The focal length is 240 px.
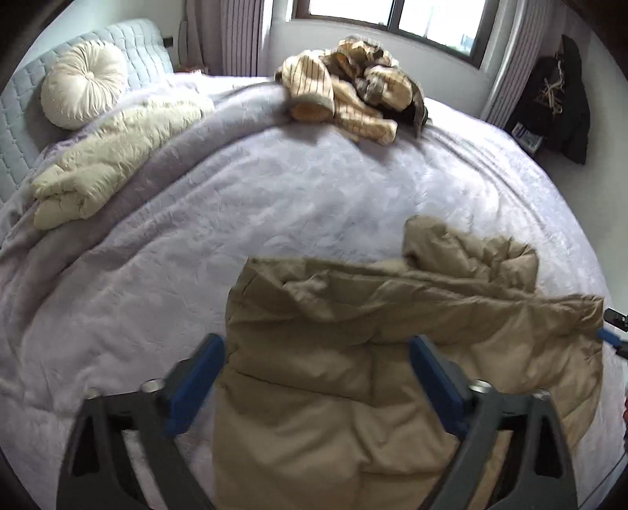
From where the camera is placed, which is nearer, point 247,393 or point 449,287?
point 247,393

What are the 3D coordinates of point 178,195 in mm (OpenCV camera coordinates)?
(-234, -123, 357)

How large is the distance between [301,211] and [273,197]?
5.8 centimetres

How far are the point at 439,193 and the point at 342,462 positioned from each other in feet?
1.565

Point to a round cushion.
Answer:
[82,90]

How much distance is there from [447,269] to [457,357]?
10.0 centimetres

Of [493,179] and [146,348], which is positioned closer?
[146,348]

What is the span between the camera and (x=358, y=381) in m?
0.202

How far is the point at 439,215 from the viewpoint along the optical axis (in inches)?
15.23

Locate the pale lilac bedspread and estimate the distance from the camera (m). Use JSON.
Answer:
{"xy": [243, 204], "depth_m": 0.365}

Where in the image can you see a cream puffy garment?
[110,156]

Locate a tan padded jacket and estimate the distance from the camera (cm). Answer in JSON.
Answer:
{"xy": [392, 334], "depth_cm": 22.3}

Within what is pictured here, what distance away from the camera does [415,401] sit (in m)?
0.191

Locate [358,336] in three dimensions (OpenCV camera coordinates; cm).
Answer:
(4.1, 6.5, 22.2)

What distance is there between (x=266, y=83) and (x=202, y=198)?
1.583 feet

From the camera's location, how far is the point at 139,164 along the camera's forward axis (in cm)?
29.8

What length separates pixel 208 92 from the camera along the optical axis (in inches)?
25.71

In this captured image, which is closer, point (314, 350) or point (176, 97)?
point (314, 350)

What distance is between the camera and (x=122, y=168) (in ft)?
0.870

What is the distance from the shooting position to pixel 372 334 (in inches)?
8.82

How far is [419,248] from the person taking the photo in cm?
26.2
